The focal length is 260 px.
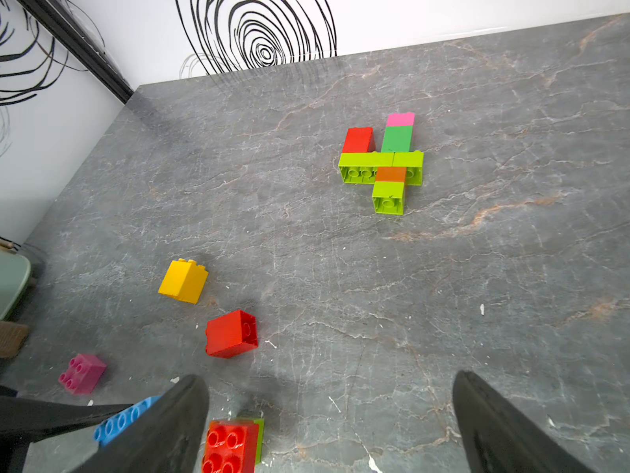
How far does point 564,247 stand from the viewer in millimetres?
225

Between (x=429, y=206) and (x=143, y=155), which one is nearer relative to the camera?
(x=429, y=206)

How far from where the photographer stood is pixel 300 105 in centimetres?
44.2

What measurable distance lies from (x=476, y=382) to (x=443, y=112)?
0.341 m

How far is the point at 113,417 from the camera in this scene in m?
0.203

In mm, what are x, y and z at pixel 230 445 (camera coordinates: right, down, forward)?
(-60, 139, 193)

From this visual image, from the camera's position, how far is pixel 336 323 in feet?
0.875

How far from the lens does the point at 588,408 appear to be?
0.178m

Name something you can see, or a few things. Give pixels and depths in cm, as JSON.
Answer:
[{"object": "pink brick", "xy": [82, 373], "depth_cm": 32.1}]

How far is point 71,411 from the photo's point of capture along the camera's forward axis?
195mm

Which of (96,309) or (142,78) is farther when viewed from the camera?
(142,78)

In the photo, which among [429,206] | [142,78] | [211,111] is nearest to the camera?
[429,206]

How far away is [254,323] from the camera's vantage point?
29.6 centimetres

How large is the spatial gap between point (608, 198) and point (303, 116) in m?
0.381

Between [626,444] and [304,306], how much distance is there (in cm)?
25.7

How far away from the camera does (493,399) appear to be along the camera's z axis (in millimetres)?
74

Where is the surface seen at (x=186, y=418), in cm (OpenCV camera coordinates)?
(-4.0, 5.3, 8.5)

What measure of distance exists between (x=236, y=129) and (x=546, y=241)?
0.460 meters
